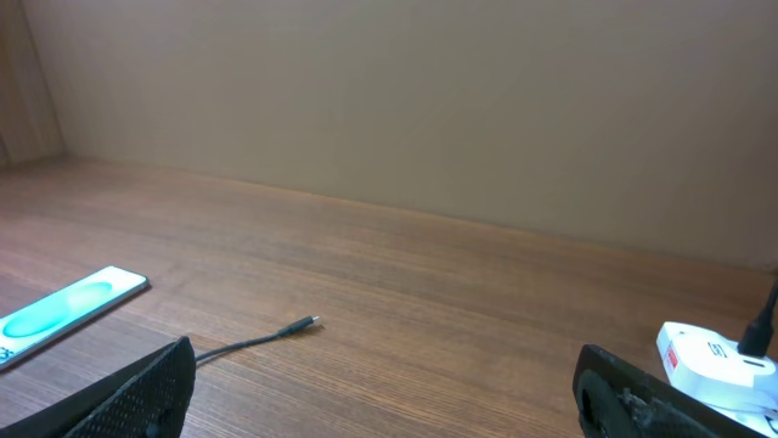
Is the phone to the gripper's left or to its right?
left
